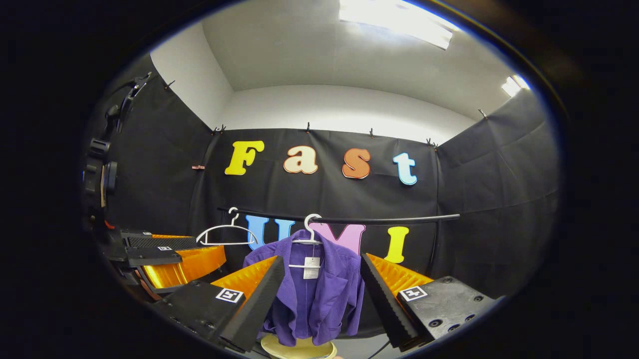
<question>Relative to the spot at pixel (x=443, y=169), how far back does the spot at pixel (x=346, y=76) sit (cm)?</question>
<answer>67.3</answer>
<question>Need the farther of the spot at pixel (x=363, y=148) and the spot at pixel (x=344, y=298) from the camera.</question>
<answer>spot at pixel (x=363, y=148)</answer>
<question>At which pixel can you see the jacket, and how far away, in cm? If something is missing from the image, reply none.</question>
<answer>(x=309, y=294), 40.0 cm</answer>
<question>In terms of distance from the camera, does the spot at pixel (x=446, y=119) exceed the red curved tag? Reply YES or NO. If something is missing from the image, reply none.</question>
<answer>none</answer>
